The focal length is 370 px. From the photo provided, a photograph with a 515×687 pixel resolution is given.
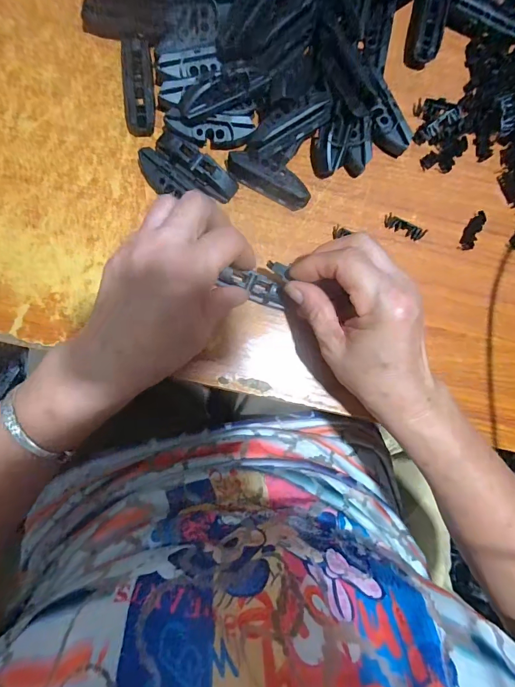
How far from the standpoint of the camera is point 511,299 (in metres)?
0.332

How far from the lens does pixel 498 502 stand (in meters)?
0.251

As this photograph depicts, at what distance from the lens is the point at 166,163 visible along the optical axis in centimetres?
28.2

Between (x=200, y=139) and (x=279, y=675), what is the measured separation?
0.345m

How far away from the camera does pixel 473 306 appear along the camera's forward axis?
12.79 inches

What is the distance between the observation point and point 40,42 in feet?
0.979

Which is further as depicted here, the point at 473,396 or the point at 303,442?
the point at 303,442

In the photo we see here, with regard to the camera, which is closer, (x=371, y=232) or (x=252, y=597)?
(x=252, y=597)

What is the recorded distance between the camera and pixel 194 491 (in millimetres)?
317

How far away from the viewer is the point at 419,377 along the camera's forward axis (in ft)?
0.812

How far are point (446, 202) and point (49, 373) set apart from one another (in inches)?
13.46

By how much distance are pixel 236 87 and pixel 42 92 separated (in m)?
0.159

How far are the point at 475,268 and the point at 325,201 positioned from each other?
145 mm

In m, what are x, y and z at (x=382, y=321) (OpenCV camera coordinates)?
(0.076, -0.013, 0.225)

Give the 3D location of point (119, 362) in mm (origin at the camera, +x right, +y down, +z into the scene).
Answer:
(-83, 11, 221)

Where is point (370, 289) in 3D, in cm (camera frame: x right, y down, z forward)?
(6.8, -3.3, 22.3)

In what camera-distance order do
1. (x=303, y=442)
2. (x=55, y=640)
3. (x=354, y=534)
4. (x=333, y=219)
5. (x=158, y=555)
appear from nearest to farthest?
(x=55, y=640) < (x=158, y=555) < (x=354, y=534) < (x=333, y=219) < (x=303, y=442)

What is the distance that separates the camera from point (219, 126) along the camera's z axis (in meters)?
0.294

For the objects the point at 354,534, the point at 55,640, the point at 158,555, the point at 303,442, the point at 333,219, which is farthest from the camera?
the point at 303,442

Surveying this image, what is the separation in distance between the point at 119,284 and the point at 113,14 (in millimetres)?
237

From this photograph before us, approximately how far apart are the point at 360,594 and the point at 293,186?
282mm

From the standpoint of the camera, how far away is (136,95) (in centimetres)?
29.2

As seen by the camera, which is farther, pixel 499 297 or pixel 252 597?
pixel 499 297
